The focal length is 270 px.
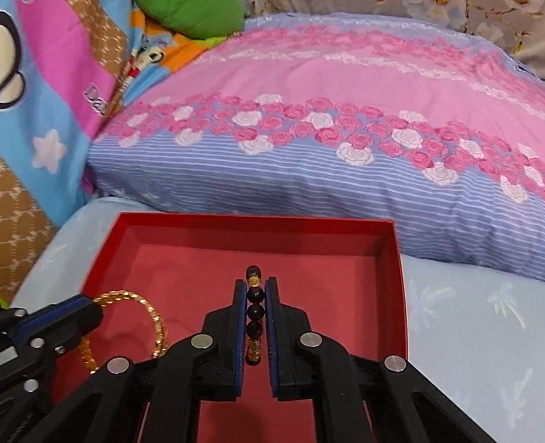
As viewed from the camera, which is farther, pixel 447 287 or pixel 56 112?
pixel 56 112

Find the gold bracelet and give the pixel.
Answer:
(156, 317)

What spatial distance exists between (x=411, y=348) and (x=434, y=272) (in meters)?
0.071

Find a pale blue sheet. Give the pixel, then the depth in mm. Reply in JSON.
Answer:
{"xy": [474, 321], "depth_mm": 166}

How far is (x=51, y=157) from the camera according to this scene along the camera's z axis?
0.277 m

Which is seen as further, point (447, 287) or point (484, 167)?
point (484, 167)

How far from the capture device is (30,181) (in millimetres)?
248

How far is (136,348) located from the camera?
0.618 feet

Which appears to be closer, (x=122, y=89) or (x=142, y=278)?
(x=142, y=278)

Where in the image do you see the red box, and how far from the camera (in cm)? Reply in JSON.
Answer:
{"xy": [398, 269], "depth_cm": 17.0}

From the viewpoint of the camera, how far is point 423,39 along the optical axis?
0.535 m

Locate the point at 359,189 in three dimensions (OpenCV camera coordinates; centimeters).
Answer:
(7.9, -2.9, 23.6)

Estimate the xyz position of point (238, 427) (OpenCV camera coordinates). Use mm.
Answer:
(-21, 143, 147)

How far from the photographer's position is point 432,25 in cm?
57.8

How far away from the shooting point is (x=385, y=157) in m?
0.252

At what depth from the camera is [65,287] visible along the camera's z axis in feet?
0.772

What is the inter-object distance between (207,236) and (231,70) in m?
0.356

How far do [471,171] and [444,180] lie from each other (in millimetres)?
44

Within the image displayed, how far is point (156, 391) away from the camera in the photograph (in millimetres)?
54

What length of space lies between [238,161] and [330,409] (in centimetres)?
25.0
